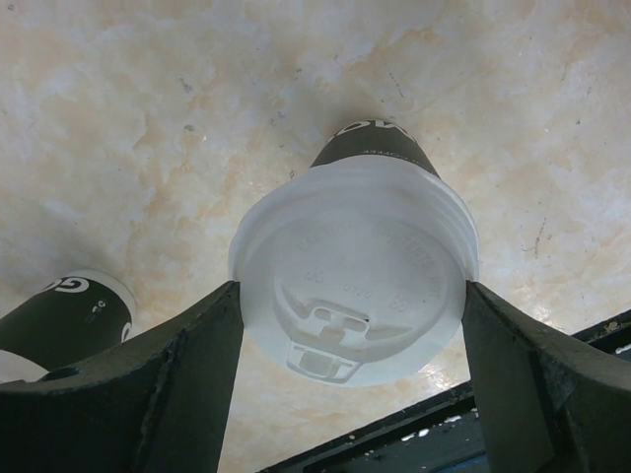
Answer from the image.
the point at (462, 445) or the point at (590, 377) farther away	the point at (462, 445)
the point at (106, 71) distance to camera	259 mm
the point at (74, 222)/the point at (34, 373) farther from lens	the point at (74, 222)
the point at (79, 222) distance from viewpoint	317 mm
